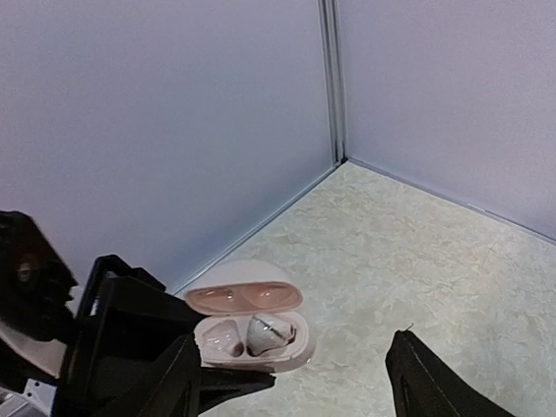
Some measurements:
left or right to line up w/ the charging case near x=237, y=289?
left

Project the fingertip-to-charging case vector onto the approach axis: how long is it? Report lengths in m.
0.03

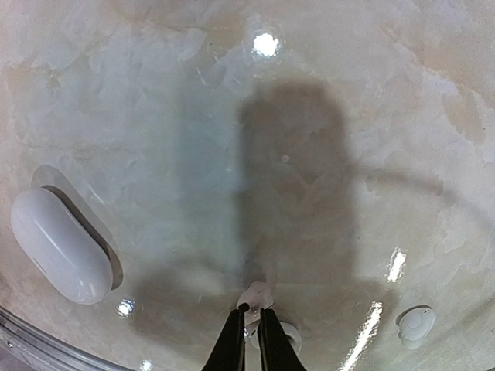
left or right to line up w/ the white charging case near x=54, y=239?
left

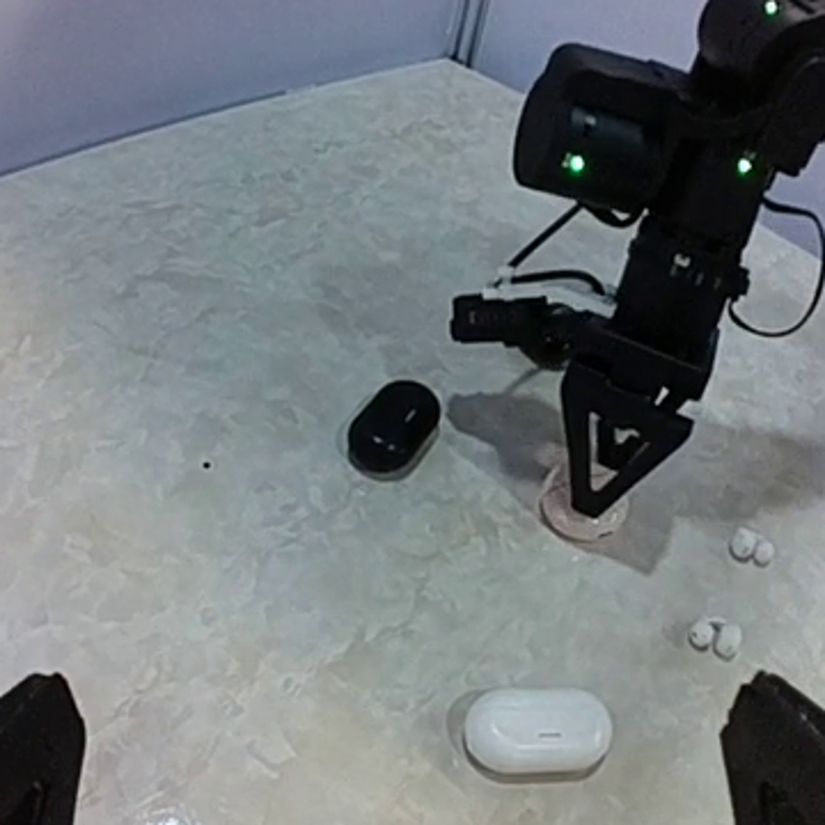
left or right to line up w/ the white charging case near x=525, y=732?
right

